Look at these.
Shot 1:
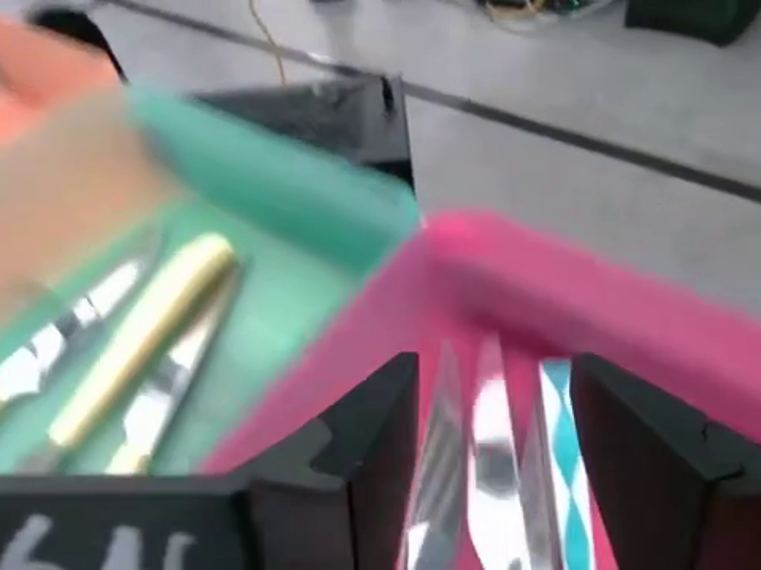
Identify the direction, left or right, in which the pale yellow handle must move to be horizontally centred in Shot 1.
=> right
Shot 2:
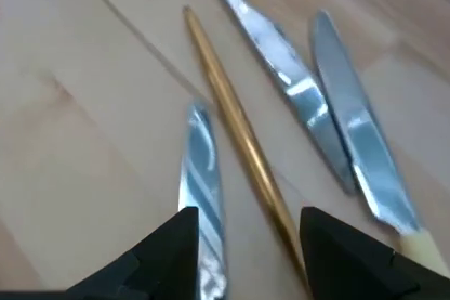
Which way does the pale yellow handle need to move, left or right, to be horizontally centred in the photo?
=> left
